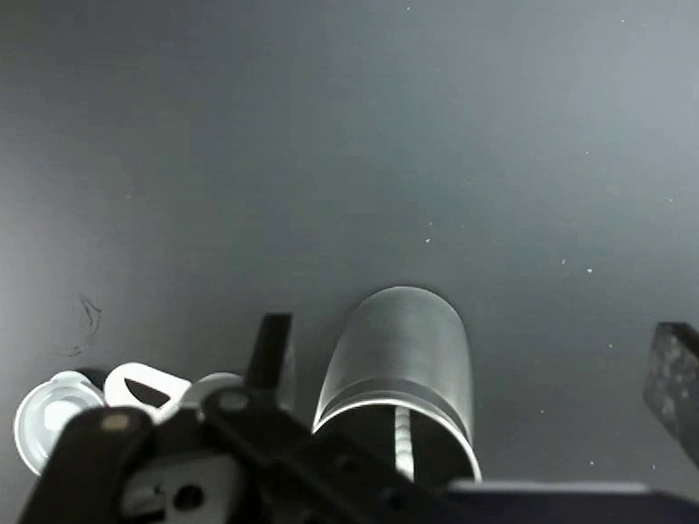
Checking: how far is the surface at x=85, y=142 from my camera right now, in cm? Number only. 51.8
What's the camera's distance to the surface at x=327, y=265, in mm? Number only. 510
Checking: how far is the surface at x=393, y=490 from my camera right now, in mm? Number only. 87
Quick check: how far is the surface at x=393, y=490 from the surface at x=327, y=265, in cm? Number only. 42.5
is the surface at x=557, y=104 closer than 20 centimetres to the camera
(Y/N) N
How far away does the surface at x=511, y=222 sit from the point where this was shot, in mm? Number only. 490
